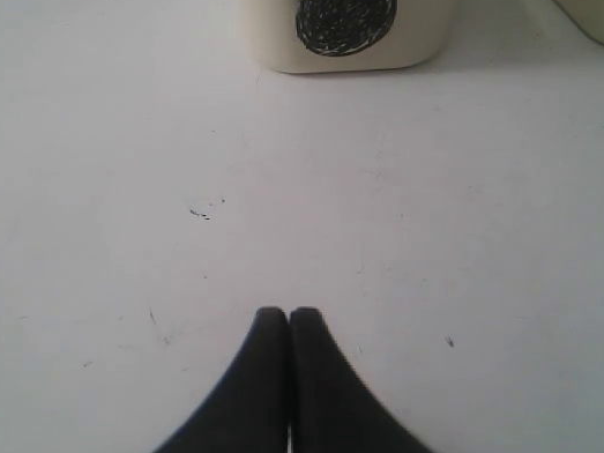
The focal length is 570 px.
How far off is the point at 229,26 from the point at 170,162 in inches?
7.21

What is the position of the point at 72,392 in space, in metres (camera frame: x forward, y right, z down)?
(0.246, -0.099, 0.071)

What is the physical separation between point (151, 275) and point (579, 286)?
21.1cm

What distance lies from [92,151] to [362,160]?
174 millimetres

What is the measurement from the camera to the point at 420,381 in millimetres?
249

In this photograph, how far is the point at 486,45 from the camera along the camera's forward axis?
1.471ft

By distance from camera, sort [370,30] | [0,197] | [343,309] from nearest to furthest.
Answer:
[343,309], [0,197], [370,30]

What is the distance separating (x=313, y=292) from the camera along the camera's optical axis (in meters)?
0.282

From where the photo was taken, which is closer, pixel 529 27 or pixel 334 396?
pixel 334 396

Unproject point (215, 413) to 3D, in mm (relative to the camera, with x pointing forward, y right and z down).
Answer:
(79, -12, 25)

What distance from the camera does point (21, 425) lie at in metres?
0.236

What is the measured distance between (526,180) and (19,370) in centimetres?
28.5

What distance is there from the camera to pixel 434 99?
40.0 centimetres

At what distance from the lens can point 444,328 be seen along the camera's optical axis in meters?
0.268

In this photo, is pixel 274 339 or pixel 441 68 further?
pixel 441 68

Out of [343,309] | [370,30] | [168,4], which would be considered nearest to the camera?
[343,309]

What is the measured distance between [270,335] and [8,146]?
1.096ft

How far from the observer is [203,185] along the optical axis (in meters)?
0.340

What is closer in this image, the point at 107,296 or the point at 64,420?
the point at 64,420

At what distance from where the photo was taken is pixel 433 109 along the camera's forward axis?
0.392 meters

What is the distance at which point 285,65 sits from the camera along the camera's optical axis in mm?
416

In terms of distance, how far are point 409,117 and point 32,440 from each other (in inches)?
11.26

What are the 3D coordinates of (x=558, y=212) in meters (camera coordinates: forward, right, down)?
(0.321, 0.141, -0.008)
